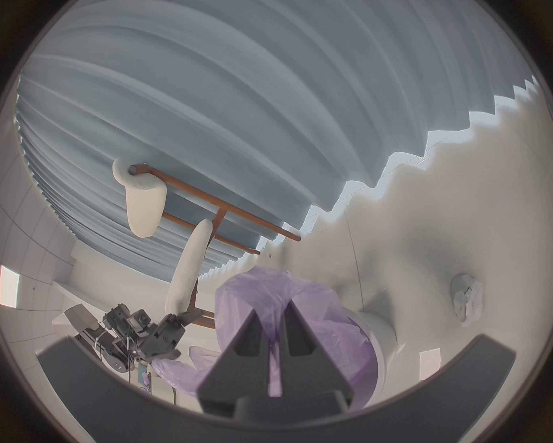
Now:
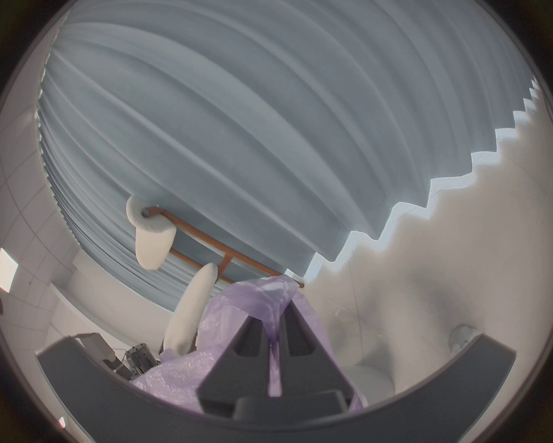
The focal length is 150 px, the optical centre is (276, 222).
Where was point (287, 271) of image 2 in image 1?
[284, 224]
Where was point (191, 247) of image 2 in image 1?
[185, 209]
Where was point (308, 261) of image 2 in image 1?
[304, 213]
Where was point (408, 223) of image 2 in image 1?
[405, 173]
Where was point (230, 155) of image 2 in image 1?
[218, 100]
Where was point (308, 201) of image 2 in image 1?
[302, 147]
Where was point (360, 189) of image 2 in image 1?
[357, 133]
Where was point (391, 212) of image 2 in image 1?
[388, 161]
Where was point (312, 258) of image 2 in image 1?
[309, 210]
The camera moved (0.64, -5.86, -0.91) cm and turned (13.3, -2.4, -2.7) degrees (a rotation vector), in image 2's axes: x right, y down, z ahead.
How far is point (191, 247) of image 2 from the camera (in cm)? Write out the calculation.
In image 1: (185, 209)
Lens distortion: too large to triangulate
Depth by eye ≈ 72.6 cm
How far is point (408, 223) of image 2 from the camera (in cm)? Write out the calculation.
In image 1: (405, 173)
Lens distortion: too large to triangulate
Depth by eye ≈ 44.9 cm
